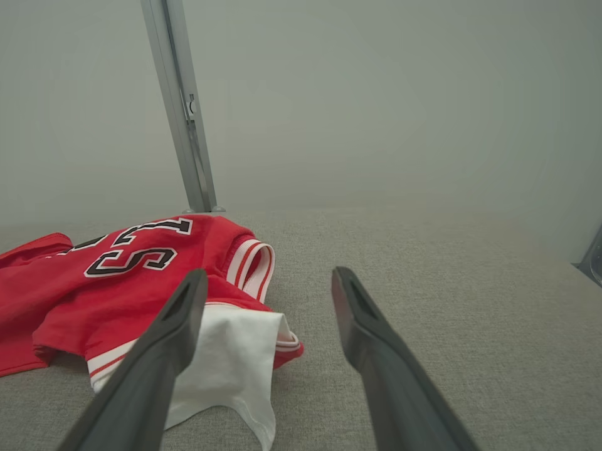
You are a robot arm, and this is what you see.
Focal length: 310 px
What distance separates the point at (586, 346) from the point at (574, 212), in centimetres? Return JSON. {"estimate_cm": 67.3}
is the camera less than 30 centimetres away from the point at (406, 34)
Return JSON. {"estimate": false}
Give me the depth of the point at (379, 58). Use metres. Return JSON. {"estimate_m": 0.625}
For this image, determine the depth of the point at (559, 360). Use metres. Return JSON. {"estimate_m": 0.243}
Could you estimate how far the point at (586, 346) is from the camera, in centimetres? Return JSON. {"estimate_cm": 25.5}
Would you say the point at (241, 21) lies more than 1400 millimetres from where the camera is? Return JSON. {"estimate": false}
